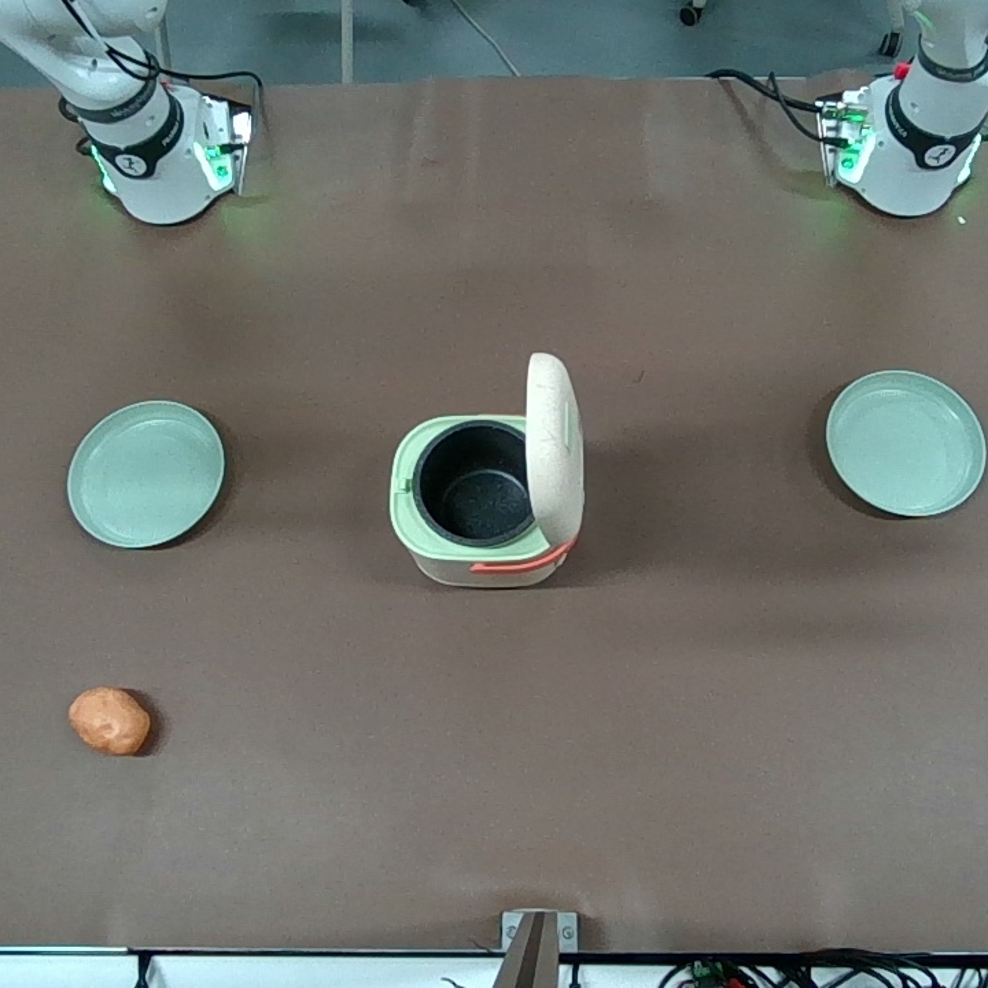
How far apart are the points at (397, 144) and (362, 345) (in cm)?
33.7
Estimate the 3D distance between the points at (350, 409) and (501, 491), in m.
0.261
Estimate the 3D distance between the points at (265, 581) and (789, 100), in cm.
100.0
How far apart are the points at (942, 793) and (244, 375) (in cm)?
99.1
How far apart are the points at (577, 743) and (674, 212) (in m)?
0.744
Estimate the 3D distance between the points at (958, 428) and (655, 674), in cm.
50.3
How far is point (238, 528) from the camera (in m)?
1.133
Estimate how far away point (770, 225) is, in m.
1.270
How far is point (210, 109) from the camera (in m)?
1.311
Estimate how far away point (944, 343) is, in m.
1.202
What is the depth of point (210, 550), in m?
1.125
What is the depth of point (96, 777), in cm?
102.7
